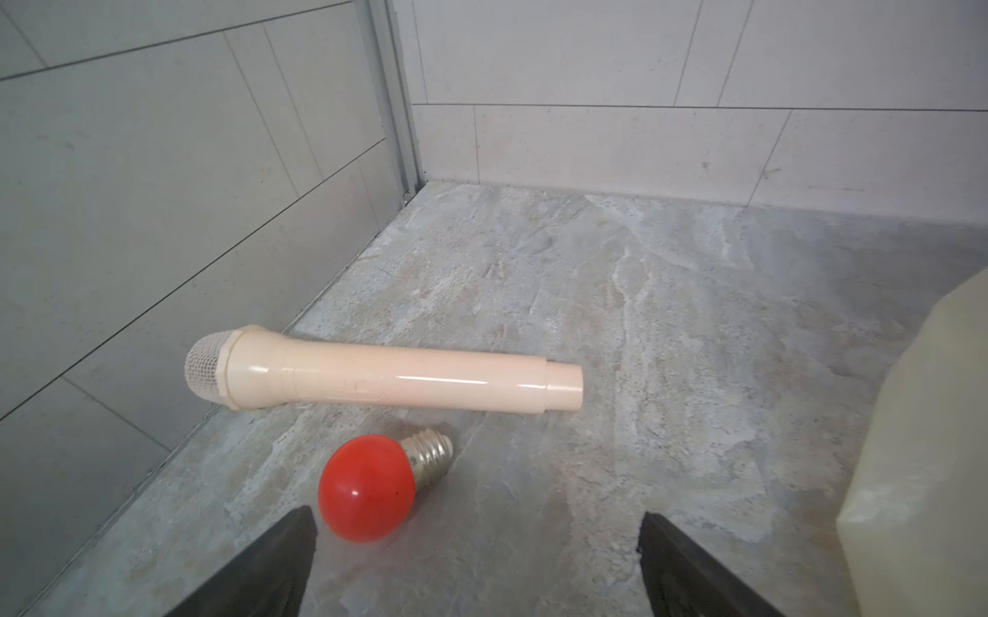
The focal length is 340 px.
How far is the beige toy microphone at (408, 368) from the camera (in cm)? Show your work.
Actual size ≈ 22.3 cm
Edges: (184, 366), (581, 371)
Apparent size = √((581 - 184)² + (371 - 366)²) = 397 px
Depth = focal length × actual size / apparent size = 340 × 22.3 / 397 = 19.1 cm
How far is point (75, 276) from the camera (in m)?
0.183
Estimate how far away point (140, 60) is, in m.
0.192
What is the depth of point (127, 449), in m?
0.211
